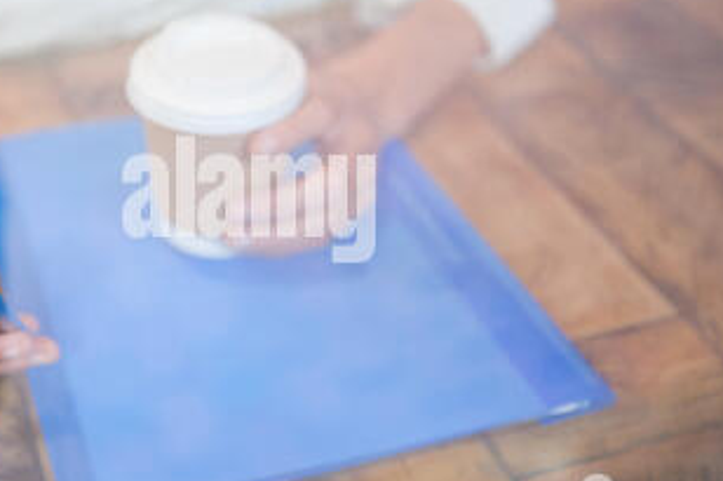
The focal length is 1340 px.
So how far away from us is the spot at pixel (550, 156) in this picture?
The estimated depth of the spot at pixel (550, 156) from the camera is 77.8 centimetres.

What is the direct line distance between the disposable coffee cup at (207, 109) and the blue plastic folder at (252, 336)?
The direct distance between the disposable coffee cup at (207, 109) and the blue plastic folder at (252, 336) works out to 12.1 centimetres.

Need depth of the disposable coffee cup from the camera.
The depth of the disposable coffee cup is 61.4 centimetres.

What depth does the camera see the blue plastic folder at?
Relative to the camera, the blue plastic folder sits at a depth of 66.4 centimetres.

